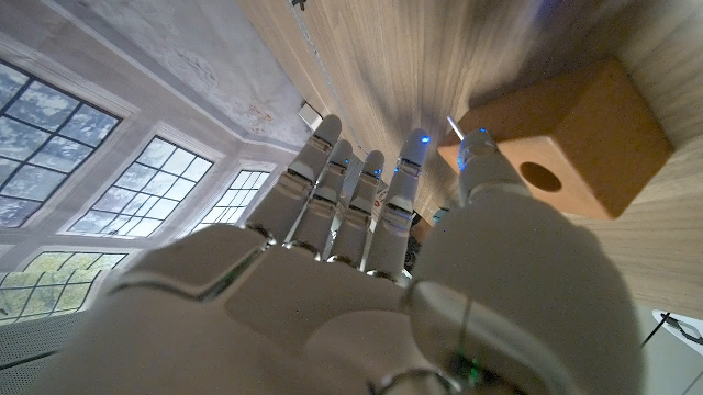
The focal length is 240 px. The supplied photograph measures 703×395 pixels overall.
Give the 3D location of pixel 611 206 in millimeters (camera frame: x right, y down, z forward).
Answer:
(111, 1, 107)

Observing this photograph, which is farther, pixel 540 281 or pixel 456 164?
pixel 456 164

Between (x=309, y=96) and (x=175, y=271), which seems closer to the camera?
(x=175, y=271)

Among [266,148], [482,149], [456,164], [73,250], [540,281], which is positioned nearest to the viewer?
[540,281]

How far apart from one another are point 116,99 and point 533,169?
24.23 inches

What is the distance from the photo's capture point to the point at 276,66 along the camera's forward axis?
2.163 ft

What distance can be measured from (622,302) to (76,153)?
68.0 cm

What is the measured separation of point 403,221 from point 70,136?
1.958ft

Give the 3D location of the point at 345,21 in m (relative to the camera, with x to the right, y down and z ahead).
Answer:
(-0.010, -0.162, 0.233)

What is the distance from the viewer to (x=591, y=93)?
97 mm

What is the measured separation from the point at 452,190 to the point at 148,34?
55.7cm

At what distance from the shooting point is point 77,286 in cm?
64.4

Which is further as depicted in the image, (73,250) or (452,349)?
(73,250)

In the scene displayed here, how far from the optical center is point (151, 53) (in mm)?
430

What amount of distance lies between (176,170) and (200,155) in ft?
0.212

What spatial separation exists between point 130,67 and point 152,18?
0.085 meters

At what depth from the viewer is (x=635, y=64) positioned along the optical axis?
0.094m

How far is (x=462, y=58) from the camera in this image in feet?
0.518

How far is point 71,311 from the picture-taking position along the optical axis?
0.672 meters

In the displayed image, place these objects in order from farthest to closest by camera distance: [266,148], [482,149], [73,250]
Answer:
[266,148], [73,250], [482,149]

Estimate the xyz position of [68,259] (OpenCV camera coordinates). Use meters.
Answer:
(-0.667, 0.116, 0.569)

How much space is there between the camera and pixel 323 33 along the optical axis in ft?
0.962

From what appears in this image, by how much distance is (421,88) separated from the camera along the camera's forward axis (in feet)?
0.728
